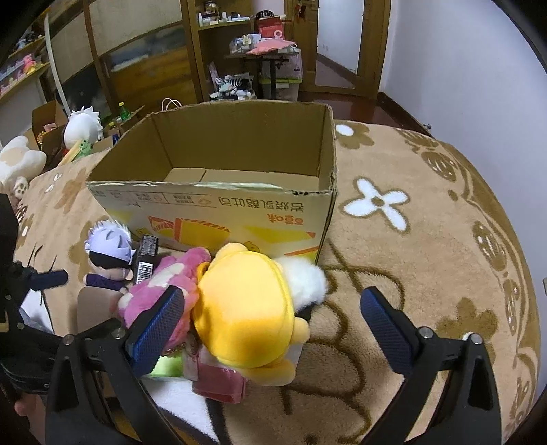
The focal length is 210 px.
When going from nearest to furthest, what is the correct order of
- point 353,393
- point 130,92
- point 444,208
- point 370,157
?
1. point 353,393
2. point 444,208
3. point 370,157
4. point 130,92

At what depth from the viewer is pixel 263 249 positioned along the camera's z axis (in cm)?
18.1

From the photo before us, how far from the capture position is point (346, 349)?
0.16 metres

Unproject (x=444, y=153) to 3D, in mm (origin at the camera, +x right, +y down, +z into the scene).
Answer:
(379, -163, 329)

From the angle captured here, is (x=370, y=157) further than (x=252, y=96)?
No

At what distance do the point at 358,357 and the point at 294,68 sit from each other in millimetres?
1539

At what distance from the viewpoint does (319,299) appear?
16.0cm

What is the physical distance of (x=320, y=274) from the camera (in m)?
0.16

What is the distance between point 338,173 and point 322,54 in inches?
71.77

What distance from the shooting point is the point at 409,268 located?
0.633ft

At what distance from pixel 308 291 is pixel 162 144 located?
28.7cm

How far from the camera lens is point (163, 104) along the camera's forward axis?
3.665ft

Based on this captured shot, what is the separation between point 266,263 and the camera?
5.66 inches

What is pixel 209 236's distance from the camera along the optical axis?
0.18 m

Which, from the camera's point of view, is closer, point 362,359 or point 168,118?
point 362,359

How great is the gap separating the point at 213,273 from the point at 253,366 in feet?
0.24

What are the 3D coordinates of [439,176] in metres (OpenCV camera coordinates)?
(0.294, -0.090, 0.278)
